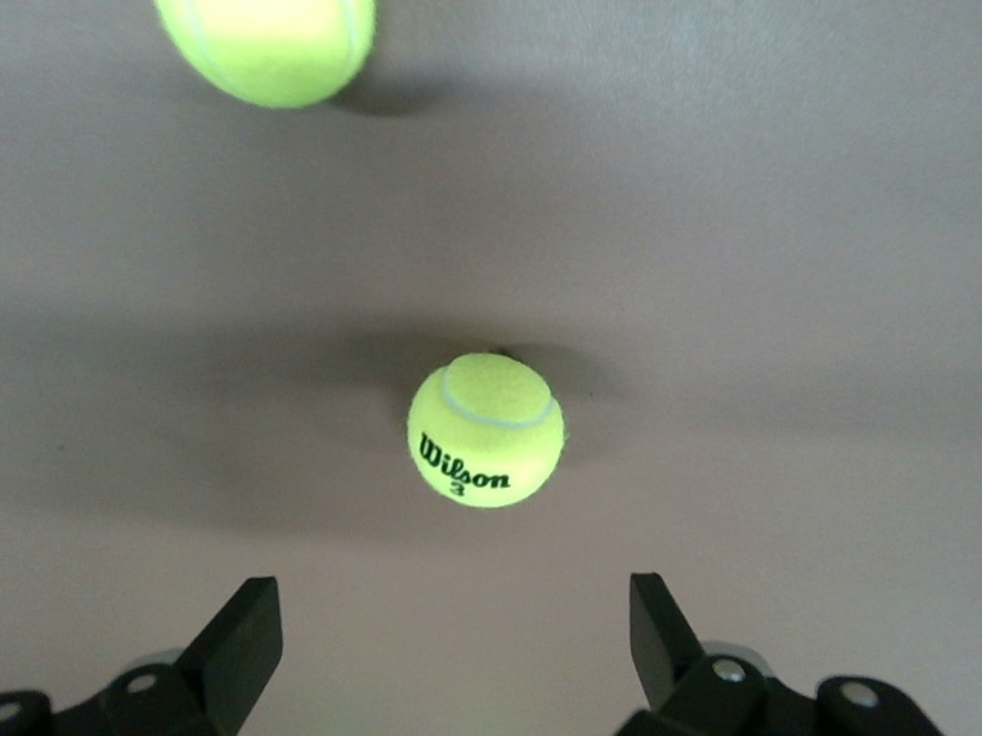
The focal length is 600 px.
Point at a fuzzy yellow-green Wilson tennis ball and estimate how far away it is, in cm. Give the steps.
Position in the image: (267, 52)
Edges: (181, 54), (367, 54)
Span in the image = 367 − 181 = 186 px
Real span ≈ 5.9 cm
Depth = focal length × real span / span in the image = 600 × 5.9 / 186 = 19.0 cm
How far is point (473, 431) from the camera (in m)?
0.24
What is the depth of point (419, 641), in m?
0.38
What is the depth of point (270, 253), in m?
0.27
